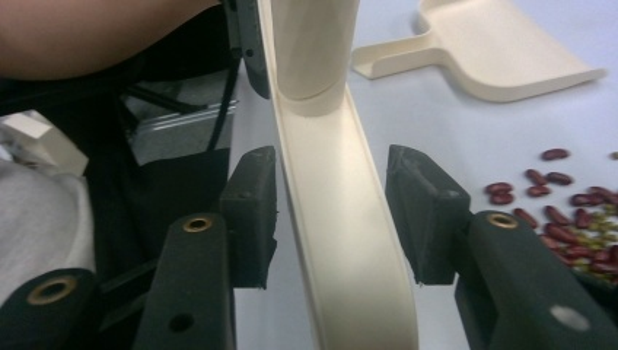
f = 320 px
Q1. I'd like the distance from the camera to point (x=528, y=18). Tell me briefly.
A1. I'd estimate 320 mm.

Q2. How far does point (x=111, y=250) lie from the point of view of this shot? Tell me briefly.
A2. Point (x=111, y=250) sits about 285 mm away.

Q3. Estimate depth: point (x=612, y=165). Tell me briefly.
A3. Somewhere near 213 mm.

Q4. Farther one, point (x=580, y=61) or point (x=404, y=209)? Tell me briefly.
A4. Farther: point (x=580, y=61)

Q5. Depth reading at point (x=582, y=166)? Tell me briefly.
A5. Estimated at 217 mm.

